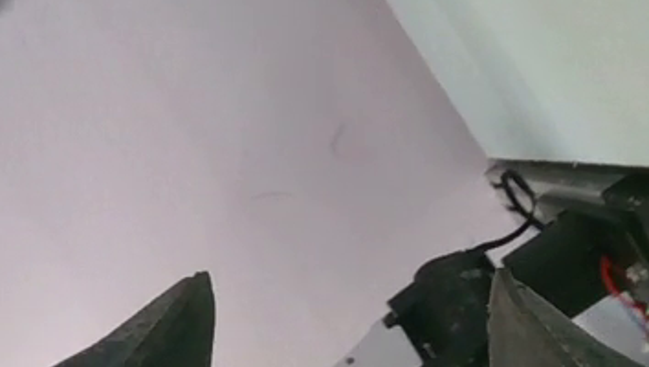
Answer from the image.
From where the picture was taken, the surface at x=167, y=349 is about 11.1 cm away.
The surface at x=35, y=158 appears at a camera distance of 85.2 cm.
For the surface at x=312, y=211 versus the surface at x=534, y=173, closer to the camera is the surface at x=534, y=173.
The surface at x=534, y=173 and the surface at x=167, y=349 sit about 54.3 cm from each other.
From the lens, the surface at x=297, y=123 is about 85.6 cm away.
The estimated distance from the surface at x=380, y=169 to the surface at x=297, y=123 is 10.2 cm.
